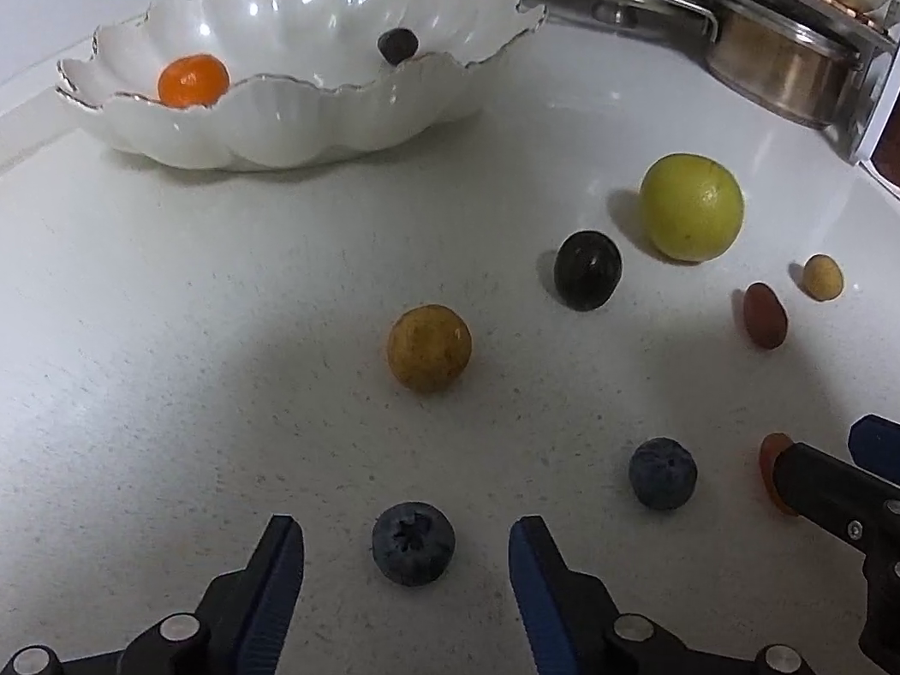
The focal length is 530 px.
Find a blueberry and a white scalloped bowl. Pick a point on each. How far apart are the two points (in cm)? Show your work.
Blueberry: at (414, 543), depth ≈ 13.2 cm
White scalloped bowl: at (275, 130), depth ≈ 18.9 cm
Offset across the image ≈ 15.5 cm
Depth offset = 18.9 - 13.2 = 5.7 cm
Total distance = √(offset across the image² + depth offset²) = √(15.5² + 5.7²) = 16.5 cm
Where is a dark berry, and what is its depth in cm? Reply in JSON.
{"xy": [396, 44], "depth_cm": 29.6}
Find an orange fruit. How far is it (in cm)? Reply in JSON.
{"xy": [191, 80], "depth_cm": 25.4}
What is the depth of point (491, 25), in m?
0.270
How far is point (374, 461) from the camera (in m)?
0.160
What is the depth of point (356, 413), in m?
0.169
